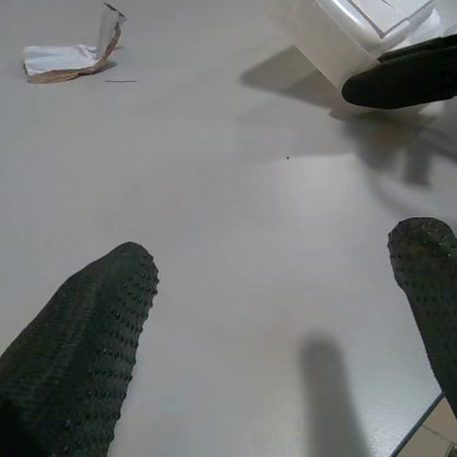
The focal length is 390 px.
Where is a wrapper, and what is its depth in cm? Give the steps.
Pixel: (69, 57)
Endpoints: (27, 78), (122, 25)
Size in the image = sqrt((122 - 27)**2 + (78 - 25)**2) = 109 px
Real size ~ 7.7 cm
Distance from the camera = focal length * real size / size in the image = 390 * 7.7 / 109 = 27.6 cm
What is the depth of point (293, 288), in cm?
15.5
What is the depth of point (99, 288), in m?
0.072
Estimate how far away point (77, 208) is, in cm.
18.3
